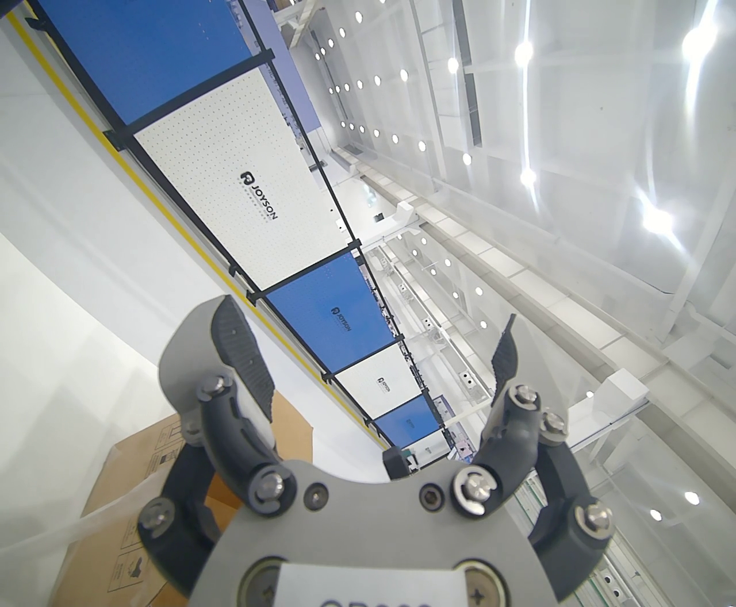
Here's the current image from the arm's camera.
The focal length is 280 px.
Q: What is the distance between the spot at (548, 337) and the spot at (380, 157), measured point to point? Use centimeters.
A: About 1355.2cm.
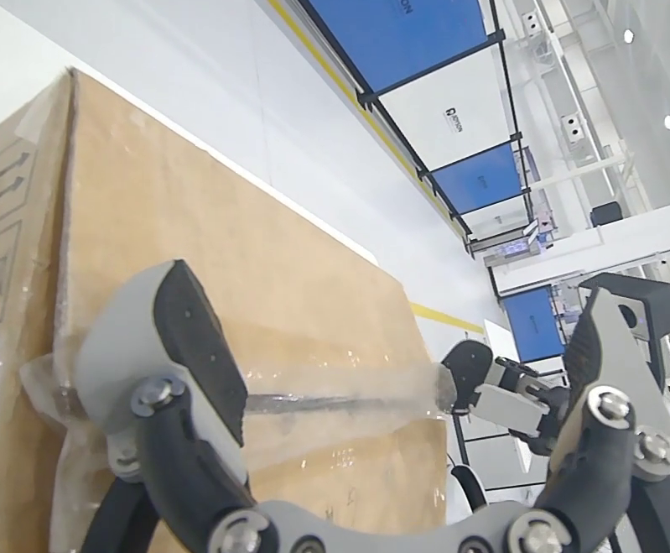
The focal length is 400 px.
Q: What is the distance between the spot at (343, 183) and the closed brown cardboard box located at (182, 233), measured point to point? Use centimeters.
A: About 239.1cm.
